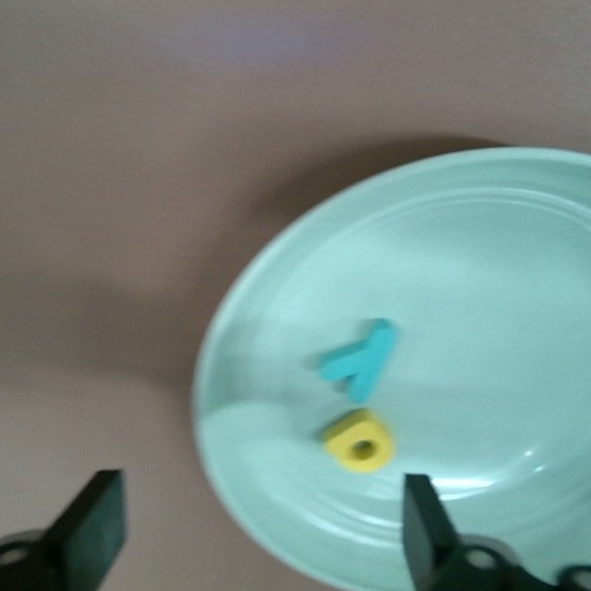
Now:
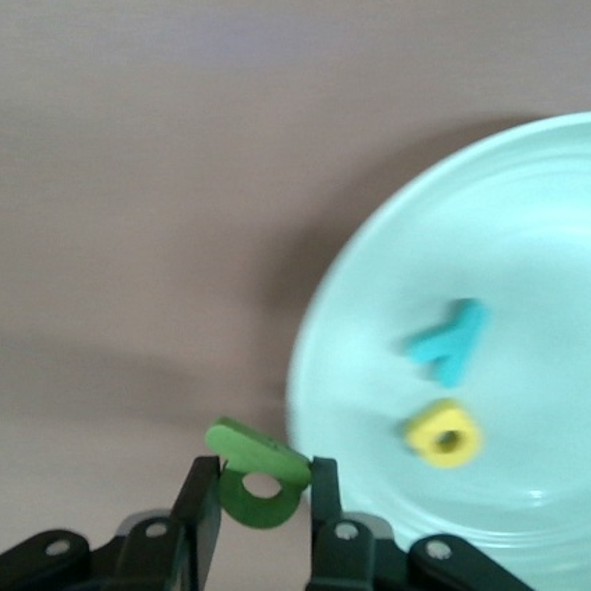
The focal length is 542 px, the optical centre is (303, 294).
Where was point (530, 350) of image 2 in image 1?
[442, 367]
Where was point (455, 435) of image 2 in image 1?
[369, 444]
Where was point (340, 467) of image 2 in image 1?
[258, 470]
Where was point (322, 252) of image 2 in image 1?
[235, 274]
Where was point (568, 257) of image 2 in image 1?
[477, 282]
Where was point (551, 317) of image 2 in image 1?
[462, 337]
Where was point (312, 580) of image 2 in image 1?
on the gripper
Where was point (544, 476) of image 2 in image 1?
[459, 478]
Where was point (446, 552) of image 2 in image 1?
on the gripper
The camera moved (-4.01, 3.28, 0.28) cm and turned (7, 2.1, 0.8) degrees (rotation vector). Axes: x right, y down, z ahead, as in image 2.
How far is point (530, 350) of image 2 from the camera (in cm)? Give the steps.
In image 1: (442, 367)
Lens distortion: small
Without the rotation = (442, 367) rotated by (-7, -2.1, -0.8) degrees = (426, 433)
Disparity in x = 426 - 530 = -104 px
Pixels from centre = 426 - 303 = 123 px
Depth = (focal length · move right - pixels from centre · move ahead) / disparity = (542 · (-4.01) - 123 · 0.28) / (-104) = (-2173.42 - 34.44) / (-104) = -2207.86 / (-104) = 21.2 cm
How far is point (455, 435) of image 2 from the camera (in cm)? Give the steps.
In image 1: (369, 444)
Lens distortion: small
Without the rotation = (369, 444) rotated by (-7, -2.1, -0.8) degrees = (354, 517)
Disparity in x = 354 - 455 = -101 px
Pixels from centre = 354 - 303 = 51 px
Depth = (focal length · move right - pixels from centre · move ahead) / disparity = (542 · (-4.01) - 51 · 0.28) / (-101) = (-2173.42 - 14.28) / (-101) = -2187.7 / (-101) = 21.7 cm
